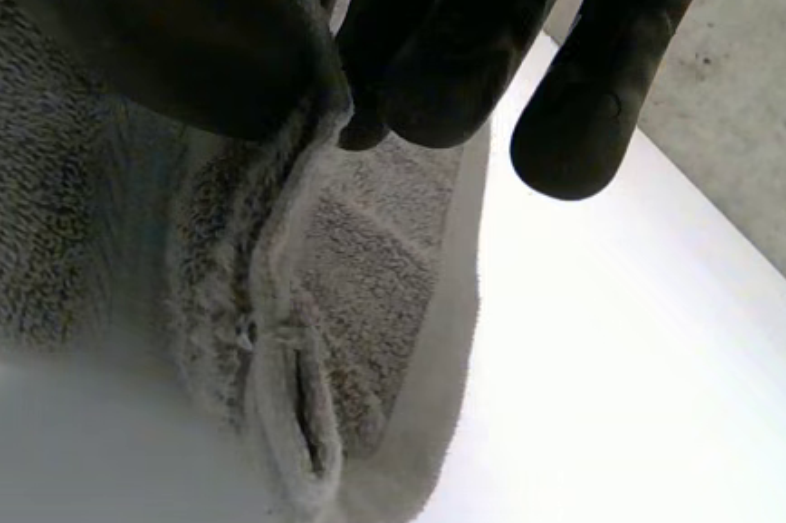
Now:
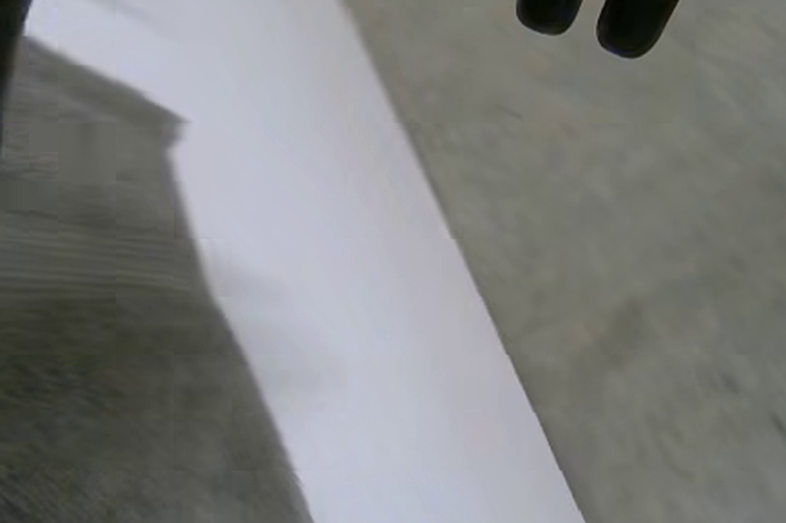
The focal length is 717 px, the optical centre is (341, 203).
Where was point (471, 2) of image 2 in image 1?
out of view
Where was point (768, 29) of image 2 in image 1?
out of view
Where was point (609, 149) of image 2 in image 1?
out of view
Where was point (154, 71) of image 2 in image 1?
out of view
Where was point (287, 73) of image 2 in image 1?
out of view
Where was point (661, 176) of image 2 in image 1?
out of view
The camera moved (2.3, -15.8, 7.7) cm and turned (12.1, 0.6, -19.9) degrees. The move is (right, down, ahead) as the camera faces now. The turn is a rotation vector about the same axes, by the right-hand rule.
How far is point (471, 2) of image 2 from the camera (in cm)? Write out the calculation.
In image 1: out of view, so can't triangulate
Estimated depth ≈ 73.3 cm
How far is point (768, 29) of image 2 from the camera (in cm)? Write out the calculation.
In image 1: out of view, so can't triangulate
Estimated depth ≈ 57.1 cm
